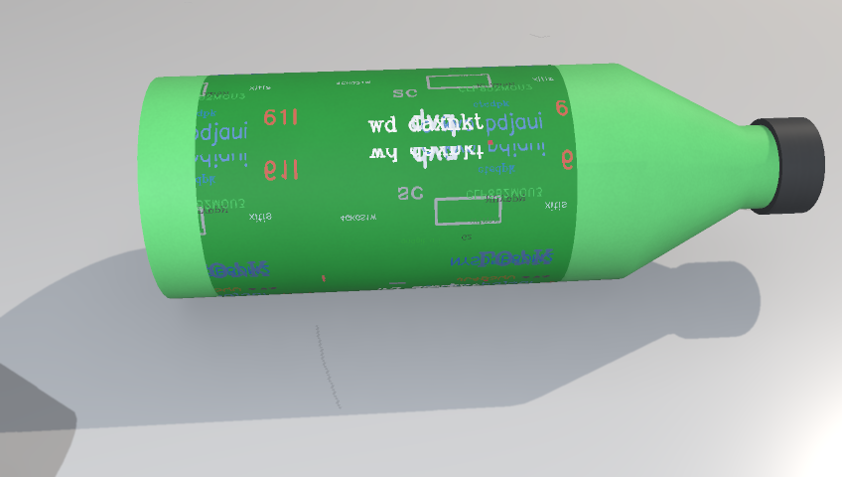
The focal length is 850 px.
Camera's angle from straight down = 56 deg
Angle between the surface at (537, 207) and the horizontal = 75 deg
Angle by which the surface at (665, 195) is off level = 74 deg
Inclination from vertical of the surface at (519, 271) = 27 deg
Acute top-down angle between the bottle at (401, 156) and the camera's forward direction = 86 deg
